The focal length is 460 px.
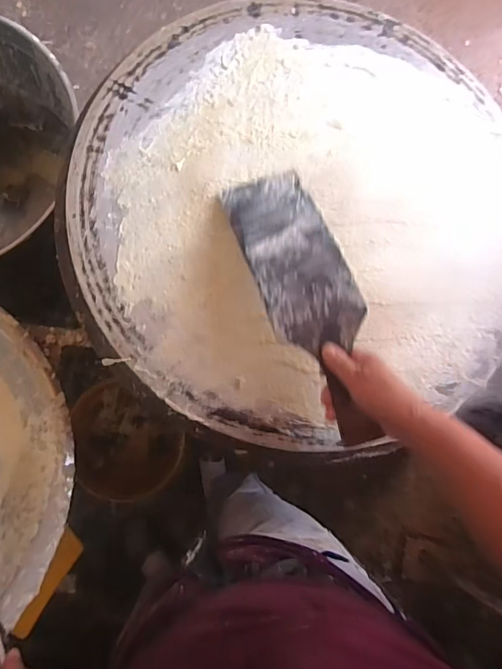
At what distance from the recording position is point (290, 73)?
618mm

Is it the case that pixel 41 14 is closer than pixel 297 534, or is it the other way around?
pixel 297 534

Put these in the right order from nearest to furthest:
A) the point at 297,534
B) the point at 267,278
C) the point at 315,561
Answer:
the point at 315,561 < the point at 267,278 < the point at 297,534

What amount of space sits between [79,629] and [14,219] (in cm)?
105.6

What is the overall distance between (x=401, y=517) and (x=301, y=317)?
3.398 feet

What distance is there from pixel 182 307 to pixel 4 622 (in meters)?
0.44

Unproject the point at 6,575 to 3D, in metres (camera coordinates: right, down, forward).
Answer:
(-0.334, 0.324, 0.604)

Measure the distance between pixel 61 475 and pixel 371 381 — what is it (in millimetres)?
457

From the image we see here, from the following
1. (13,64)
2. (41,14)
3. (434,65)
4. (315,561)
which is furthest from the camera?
(41,14)

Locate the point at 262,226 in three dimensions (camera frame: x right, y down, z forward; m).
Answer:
(0.010, -0.132, 0.548)

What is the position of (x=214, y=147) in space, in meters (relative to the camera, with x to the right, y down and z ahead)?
(-0.050, -0.247, 0.581)

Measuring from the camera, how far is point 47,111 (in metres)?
1.06

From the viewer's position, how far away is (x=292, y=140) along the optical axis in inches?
23.63

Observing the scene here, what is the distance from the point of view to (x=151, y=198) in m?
0.56

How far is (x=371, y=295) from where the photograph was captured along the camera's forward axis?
60.5 cm

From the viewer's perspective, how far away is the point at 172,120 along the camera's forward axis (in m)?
0.58

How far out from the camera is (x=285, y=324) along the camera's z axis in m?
0.51

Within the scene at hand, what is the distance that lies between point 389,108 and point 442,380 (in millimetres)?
370

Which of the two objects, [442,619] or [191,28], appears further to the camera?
[442,619]

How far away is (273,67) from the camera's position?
2.019ft

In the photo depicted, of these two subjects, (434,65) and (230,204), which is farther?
(434,65)

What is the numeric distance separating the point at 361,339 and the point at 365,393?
122mm

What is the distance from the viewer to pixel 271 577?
1.297ft
